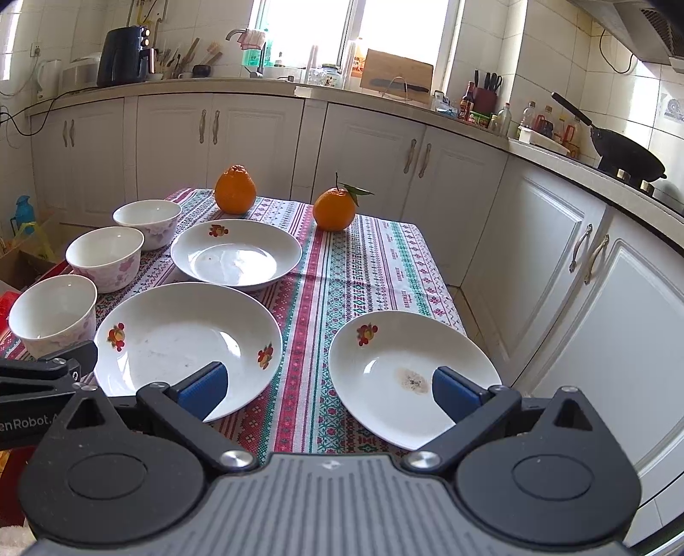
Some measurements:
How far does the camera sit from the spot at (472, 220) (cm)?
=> The range from the camera to the spot at (472, 220) is 125.9 cm.
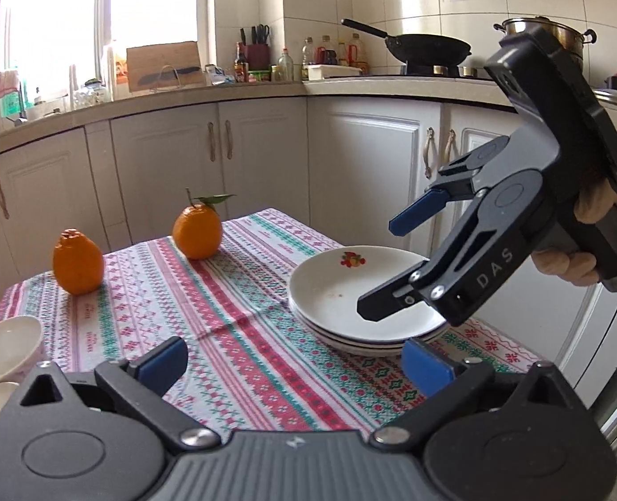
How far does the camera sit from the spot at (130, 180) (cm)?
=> The range from the camera to the spot at (130, 180) is 98.3 cm.
